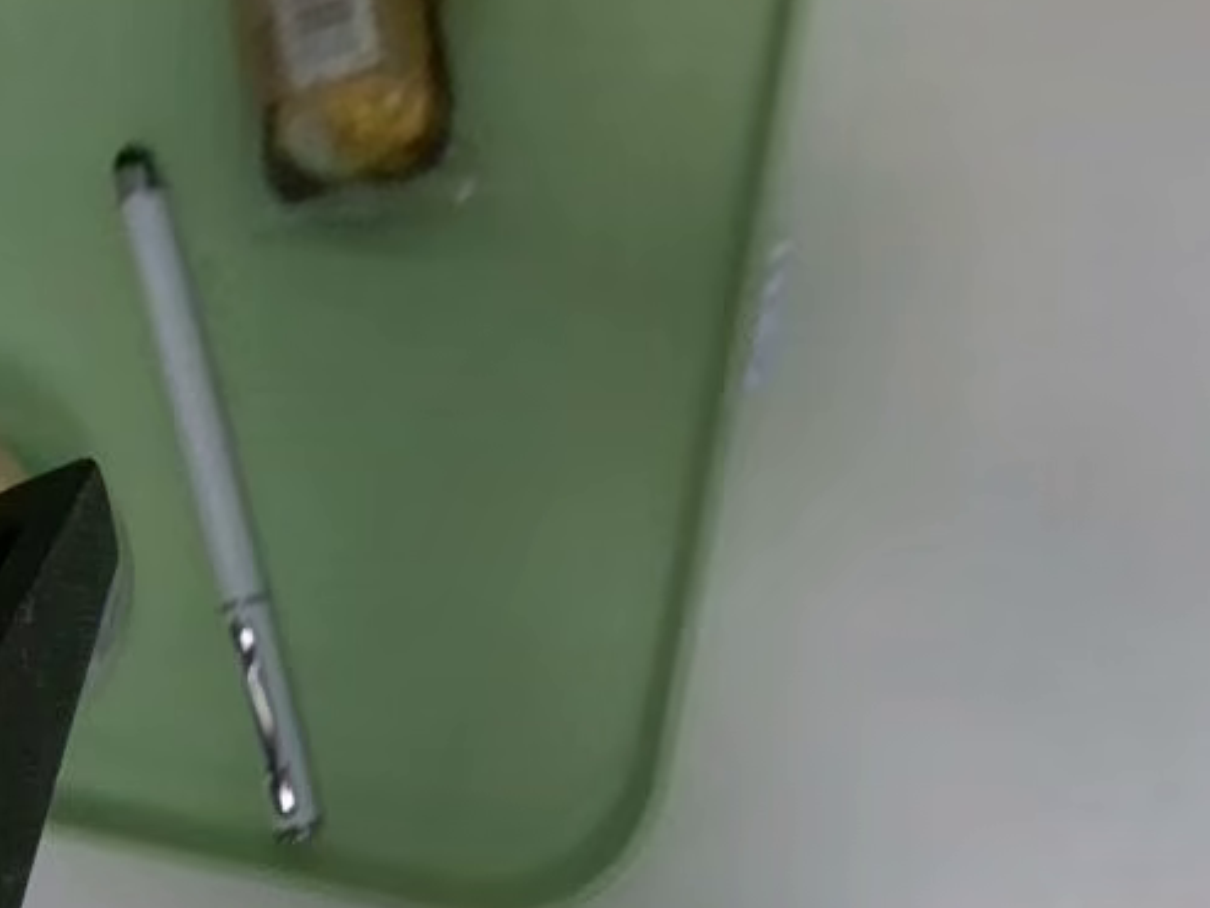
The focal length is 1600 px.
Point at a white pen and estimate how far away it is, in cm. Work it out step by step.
Location: (168, 295)
Edge pixels: (130, 147), (303, 837)
Size in pixels = sqrt((303 - 130)^2 + (837 - 147)^2) = 711 px
Physical size: about 14.0 cm
Distance = focal length * physical size / size in pixels = 1600 * 14.0 / 711 = 31.5 cm
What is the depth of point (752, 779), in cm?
30.7
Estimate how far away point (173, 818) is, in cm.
31.9
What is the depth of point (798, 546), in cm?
30.5
